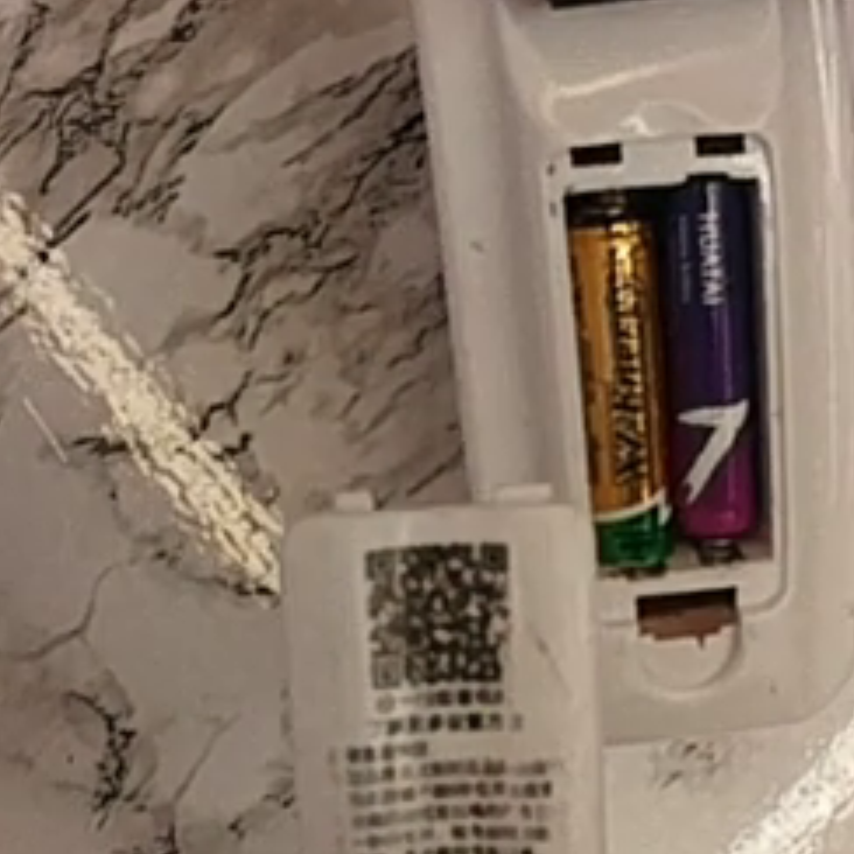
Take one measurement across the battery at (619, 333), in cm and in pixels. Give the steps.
Actual span ~ 4.4 cm
Edge pixels: (607, 193), (641, 573)
Span in the image = sqrt((641 - 607)**2 + (573 - 193)**2) = 382 px
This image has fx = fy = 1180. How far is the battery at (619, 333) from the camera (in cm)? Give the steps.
Depth = focal length * actual span / span in the image = 1180 * 4.4 / 382 = 13.6 cm
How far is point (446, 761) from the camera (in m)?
0.09
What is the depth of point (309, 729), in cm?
8.9
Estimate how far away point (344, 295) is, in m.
0.20
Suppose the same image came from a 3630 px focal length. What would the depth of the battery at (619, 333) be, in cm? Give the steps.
Depth = focal length * actual span / span in the image = 3630 * 4.4 / 382 = 41.8 cm
